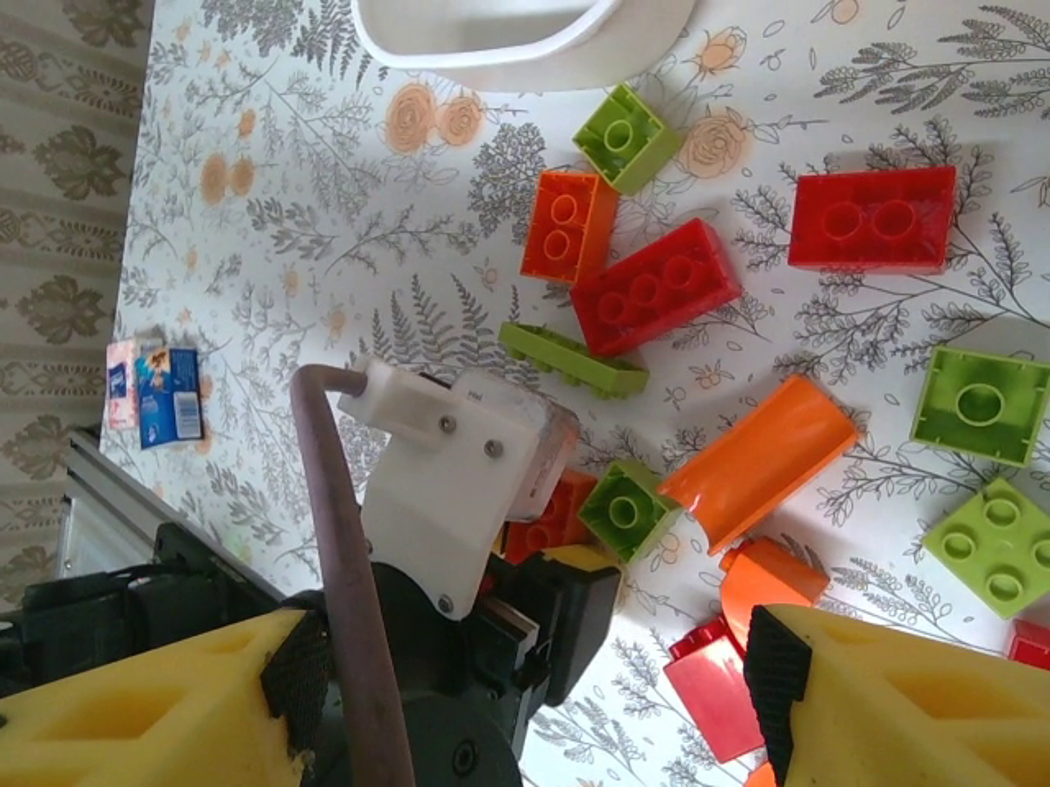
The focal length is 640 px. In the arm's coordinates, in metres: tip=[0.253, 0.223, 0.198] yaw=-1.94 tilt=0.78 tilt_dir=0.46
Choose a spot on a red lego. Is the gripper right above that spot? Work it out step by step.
Red lego: pixel (865, 222)
Going straight down, the gripper lands at: (818, 505)
Offset right in the image: about 0.024 m
Offset up in the image: about 0.098 m
Image right, in the arm's axes = (cos(yaw), sin(yaw)) = (cos(-1.94), sin(-1.94)) = (-0.361, -0.933)
Image up, in the arm's axes = (-sin(yaw), cos(yaw)) = (0.933, -0.361)
Move = offset right * image right + offset up * image up = 0.024 * (-0.361, -0.933) + 0.098 * (0.933, -0.361) = (0.083, -0.058) m
Target = tip + move = (0.253, 0.223) + (0.083, -0.058) = (0.336, 0.165) m
Length of the move = sqrt(0.083^2 + (-0.058)^2) = 0.101 m
Lined up (within 0.02 m)? 0.101 >= 0.02, so no
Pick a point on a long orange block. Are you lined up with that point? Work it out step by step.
Long orange block: pixel (730, 484)
Going straight down, the gripper lands at: (818, 505)
Offset right in the image: about -0.025 m
Offset up in the image: about 0.009 m
Image right, in the arm's axes = (cos(yaw), sin(yaw)) = (cos(-1.94), sin(-1.94)) = (-0.361, -0.933)
Image up, in the arm's axes = (-sin(yaw), cos(yaw)) = (0.933, -0.361)
Move = offset right * image right + offset up * image up = -0.025 * (-0.361, -0.933) + 0.009 * (0.933, -0.361) = (0.017, 0.020) m
Target = tip + move = (0.253, 0.223) + (0.017, 0.020) = (0.270, 0.243) m
Length of the move = sqrt(0.017^2 + 0.020^2) = 0.026 m
Lined up (within 0.02 m)? 0.026 >= 0.02, so no
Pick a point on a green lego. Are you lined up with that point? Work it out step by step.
Green lego: pixel (625, 140)
Going straight down, the gripper lands at: (818, 505)
Offset right in the image: about -0.069 m
Offset up in the image: about 0.157 m
Image right, in the arm's axes = (cos(yaw), sin(yaw)) = (cos(-1.94), sin(-1.94)) = (-0.361, -0.933)
Image up, in the arm's axes = (-sin(yaw), cos(yaw)) = (0.933, -0.361)
Move = offset right * image right + offset up * image up = -0.069 * (-0.361, -0.933) + 0.157 * (0.933, -0.361) = (0.171, 0.008) m
Target = tip + move = (0.253, 0.223) + (0.171, 0.008) = (0.424, 0.231) m
Length of the move = sqrt(0.171^2 + 0.008^2) = 0.171 m
Lined up (within 0.02 m)? 0.171 >= 0.02, so no
